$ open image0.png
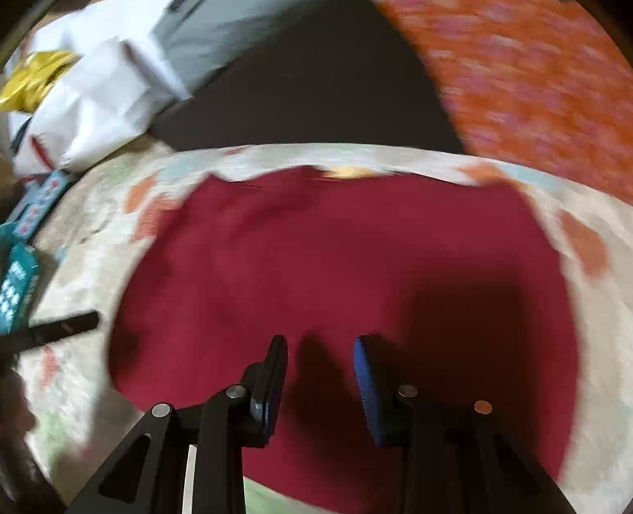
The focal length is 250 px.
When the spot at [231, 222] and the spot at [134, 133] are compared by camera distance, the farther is the spot at [134, 133].
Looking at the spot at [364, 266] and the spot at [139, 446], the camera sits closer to the spot at [139, 446].
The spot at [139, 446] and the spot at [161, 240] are 23 cm apart.
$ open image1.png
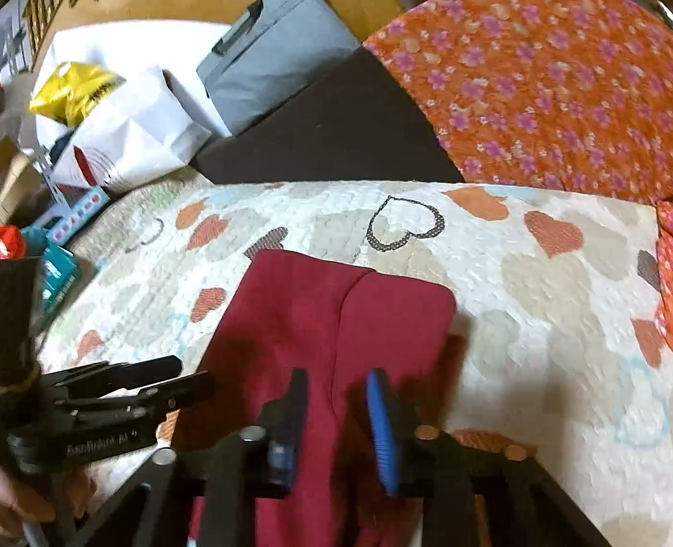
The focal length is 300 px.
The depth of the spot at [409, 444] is 7 cm.
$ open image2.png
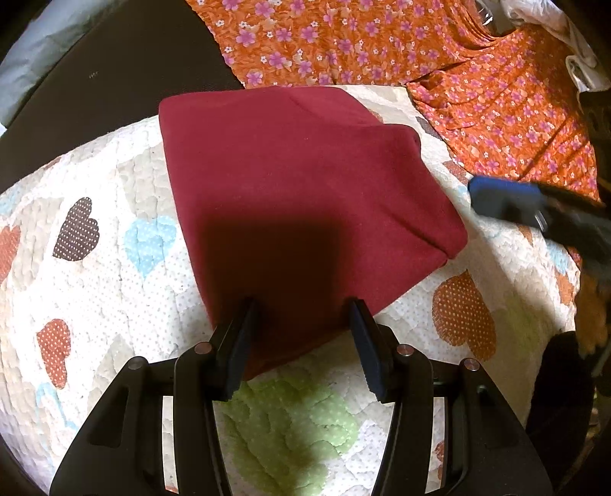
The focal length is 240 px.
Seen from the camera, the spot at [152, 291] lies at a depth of 14 cm.
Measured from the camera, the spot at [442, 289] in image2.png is 18 cm away.
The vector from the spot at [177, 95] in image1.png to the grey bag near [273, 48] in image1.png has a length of 43 cm.
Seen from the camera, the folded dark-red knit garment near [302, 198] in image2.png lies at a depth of 15 cm.
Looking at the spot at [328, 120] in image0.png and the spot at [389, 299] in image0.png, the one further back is the spot at [328, 120] in image0.png.
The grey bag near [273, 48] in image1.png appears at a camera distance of 46 cm.
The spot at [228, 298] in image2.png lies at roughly 12 cm from the camera.
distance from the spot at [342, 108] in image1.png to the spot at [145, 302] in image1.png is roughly 47 cm
